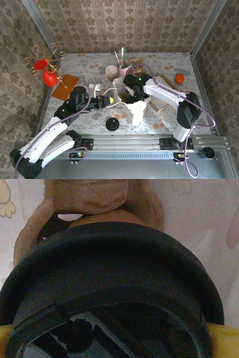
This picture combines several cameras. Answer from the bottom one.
> Please say distance from gripper finger tip until the black-lidded coffee near (108, 275).
~3.8 cm
